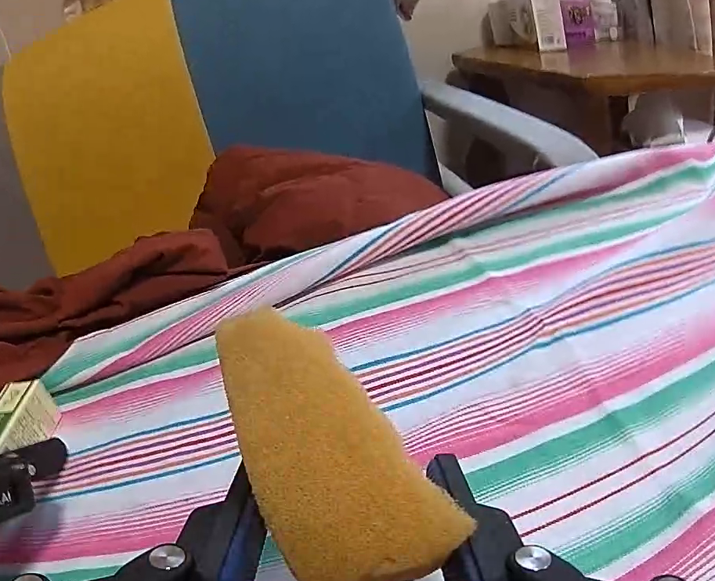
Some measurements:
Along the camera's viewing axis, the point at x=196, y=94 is seventy-five centimetres out.
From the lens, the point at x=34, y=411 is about twenty-three centimetres away.
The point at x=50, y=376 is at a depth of twenty-six centimetres.
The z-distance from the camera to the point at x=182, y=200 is eighty centimetres.
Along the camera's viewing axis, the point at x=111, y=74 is seventy-two centimetres out.
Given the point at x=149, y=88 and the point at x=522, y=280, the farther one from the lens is the point at x=149, y=88.
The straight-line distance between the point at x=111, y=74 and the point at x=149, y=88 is nine centimetres.
